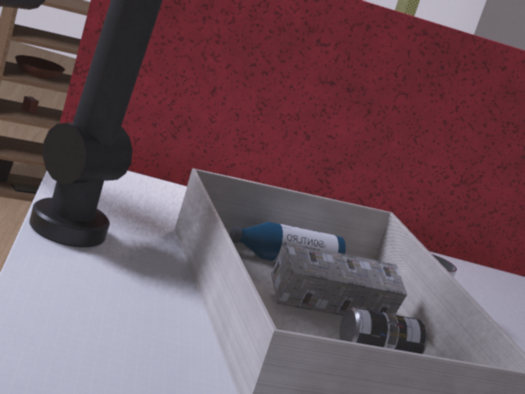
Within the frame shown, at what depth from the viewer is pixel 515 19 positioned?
6.48 meters

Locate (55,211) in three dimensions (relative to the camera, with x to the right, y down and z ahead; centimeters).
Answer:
(-33.2, 2.3, 156.2)

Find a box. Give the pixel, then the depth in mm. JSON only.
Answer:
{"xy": [335, 281], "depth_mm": 1562}

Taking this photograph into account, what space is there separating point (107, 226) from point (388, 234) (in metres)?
0.55

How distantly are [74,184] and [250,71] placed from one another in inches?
24.43

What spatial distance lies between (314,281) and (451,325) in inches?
9.09

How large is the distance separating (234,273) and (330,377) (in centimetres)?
22.9

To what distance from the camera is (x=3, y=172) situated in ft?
11.63

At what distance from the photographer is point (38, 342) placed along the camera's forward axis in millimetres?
1231

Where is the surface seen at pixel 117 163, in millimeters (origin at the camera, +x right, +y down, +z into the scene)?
(-231, -53, 1554)

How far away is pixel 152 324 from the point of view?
4.512 ft

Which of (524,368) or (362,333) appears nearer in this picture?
(524,368)

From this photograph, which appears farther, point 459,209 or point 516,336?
point 459,209

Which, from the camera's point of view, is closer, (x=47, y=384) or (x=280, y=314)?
(x=47, y=384)

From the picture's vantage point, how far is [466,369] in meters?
1.27

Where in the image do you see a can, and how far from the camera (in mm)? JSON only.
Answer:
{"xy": [383, 330], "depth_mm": 1466}

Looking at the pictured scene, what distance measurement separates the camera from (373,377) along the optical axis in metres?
1.24

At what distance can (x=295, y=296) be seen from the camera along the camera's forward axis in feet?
5.15

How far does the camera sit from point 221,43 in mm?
2018
